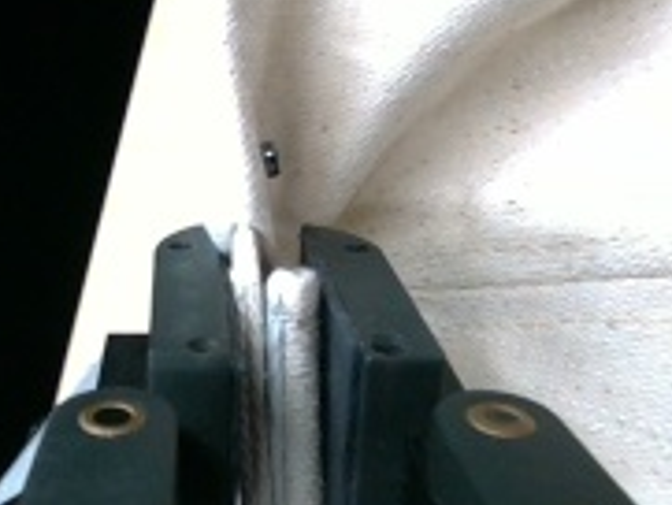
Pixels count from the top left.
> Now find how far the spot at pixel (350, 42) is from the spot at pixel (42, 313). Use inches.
45.9
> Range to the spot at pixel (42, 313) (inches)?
47.5
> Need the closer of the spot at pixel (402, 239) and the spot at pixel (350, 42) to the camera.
spot at pixel (350, 42)
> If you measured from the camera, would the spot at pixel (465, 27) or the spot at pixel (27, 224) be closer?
spot at pixel (465, 27)
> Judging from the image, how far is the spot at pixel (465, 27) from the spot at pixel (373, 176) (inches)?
1.4
